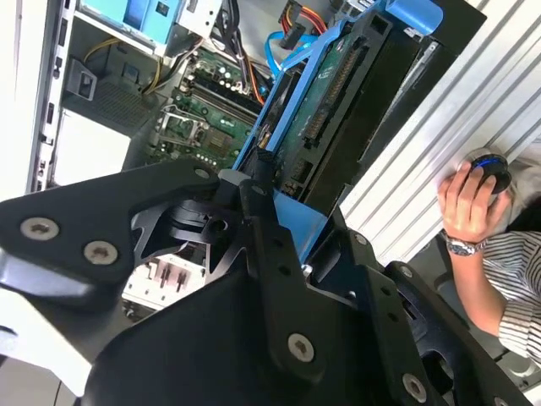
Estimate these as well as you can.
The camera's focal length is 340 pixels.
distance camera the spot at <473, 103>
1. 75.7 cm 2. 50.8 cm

2

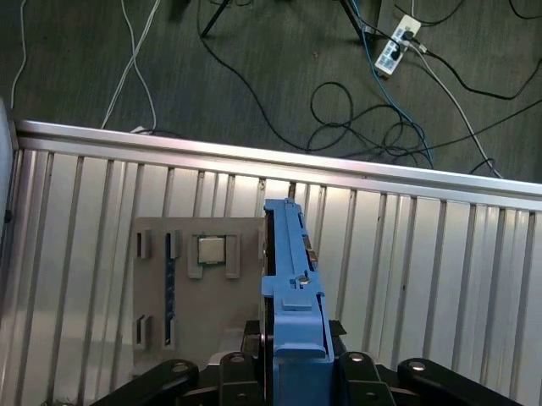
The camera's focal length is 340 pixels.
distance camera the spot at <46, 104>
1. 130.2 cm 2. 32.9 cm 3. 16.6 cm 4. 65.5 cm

1

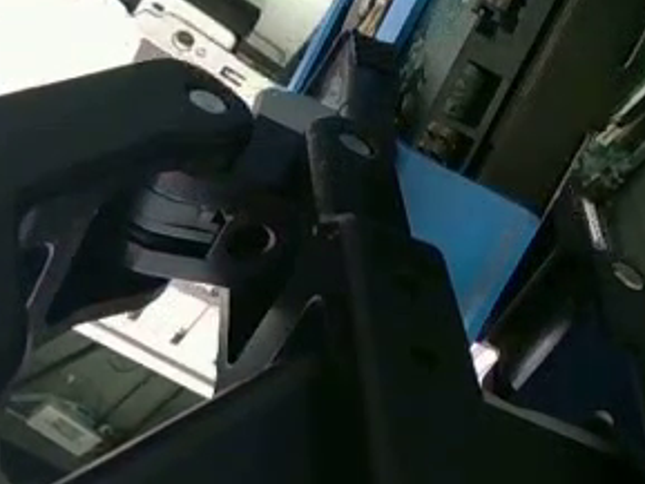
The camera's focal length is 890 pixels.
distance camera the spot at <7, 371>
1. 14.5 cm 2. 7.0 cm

2

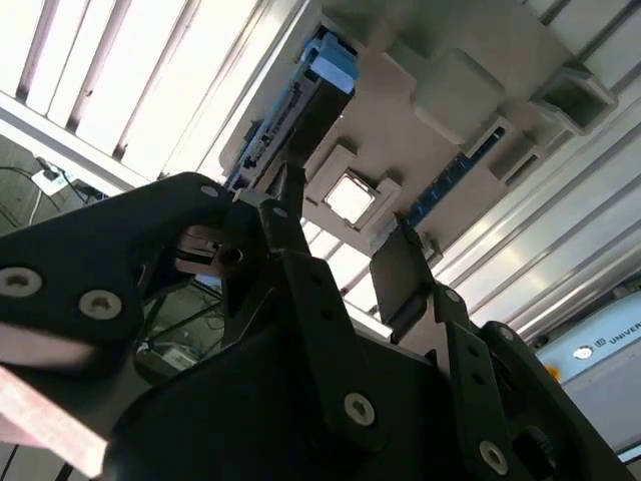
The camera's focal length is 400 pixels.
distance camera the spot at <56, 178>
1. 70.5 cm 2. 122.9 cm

2

